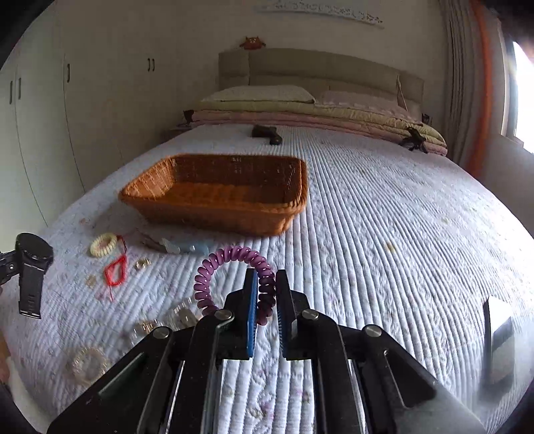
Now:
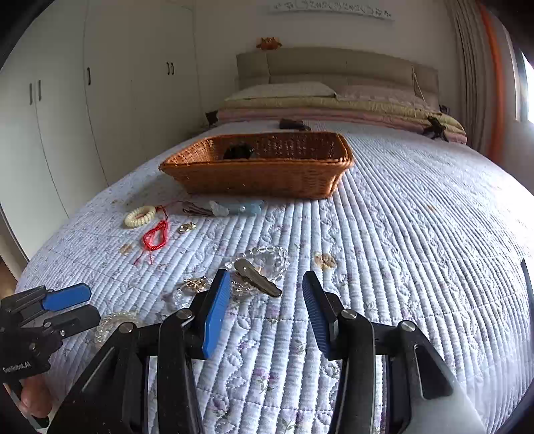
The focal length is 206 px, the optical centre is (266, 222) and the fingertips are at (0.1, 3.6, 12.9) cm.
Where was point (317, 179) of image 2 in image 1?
[266, 221]
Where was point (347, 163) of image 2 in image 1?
[298, 208]
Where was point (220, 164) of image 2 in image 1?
[172, 204]
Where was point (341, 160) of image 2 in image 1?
[291, 204]
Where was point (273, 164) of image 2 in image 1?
[221, 210]
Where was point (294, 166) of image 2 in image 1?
[240, 212]
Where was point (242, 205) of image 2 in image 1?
[193, 243]
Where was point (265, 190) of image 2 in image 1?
[217, 226]
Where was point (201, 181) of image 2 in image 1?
[157, 213]
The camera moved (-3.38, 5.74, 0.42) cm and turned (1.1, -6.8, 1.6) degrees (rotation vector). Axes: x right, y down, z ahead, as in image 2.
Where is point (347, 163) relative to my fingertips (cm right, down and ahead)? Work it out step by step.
Match in image 1: (298, 208)
Lens distortion: too large to triangulate
Estimated depth ≈ 22.0 cm
Right of the camera ≈ 9.5 cm
Down from the camera ≈ -6.9 cm
From the fingertips = (right, down, depth) - fingertips = (9.5, -6.9, 22.0) - (0.1, 3.6, 12.9) = (9.4, -10.5, 9.1) cm
If I closed now, would that point be between the fingertips? no
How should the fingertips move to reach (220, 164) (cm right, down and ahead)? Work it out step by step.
Match in image 1: (172, 204)
Lens distortion: small
With the camera's turn undone = (172, 204) rotated by (-1.1, 6.8, -1.6) degrees = (200, 211)
Parallax in y = 211 - 164 = 47 px
Pixels from centre = 211 - 222 = -11 px
Depth = (focal length * move down - pixels from centre * move ahead) / parallax = (206 * 5.74 - (-11) * 0.42) / 47 = (1182.44 - (-4.62)) / 47 = 1187.06 / 47 = 25.3 cm
Right of the camera ≈ -5.9 cm
Down from the camera ≈ -7.4 cm
From the fingertips = (right, down, depth) - fingertips = (-5.9, -7.4, 25.3) - (0.1, 3.6, 12.9) = (-6.0, -11.0, 12.4) cm
If I closed now, would that point be between the fingertips? no
